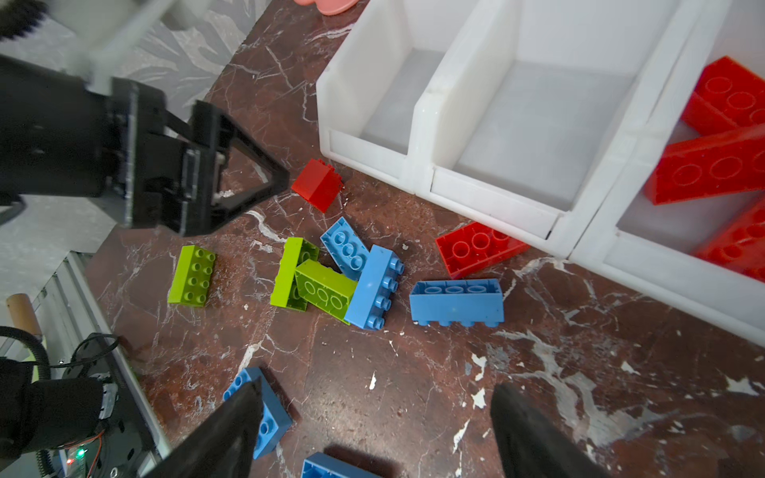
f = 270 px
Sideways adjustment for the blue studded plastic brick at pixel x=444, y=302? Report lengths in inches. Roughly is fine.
Right 2in
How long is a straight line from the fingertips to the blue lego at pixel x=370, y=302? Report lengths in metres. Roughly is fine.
0.12m
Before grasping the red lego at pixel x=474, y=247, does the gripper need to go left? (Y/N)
N
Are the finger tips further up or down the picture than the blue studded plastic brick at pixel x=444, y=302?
Down
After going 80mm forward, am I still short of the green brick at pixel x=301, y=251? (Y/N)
Y
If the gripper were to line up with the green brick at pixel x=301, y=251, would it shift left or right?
Left
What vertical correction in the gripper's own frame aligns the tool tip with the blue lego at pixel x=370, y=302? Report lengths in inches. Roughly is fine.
Down 2in
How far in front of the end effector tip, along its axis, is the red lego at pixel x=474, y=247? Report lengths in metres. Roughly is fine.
0.13m
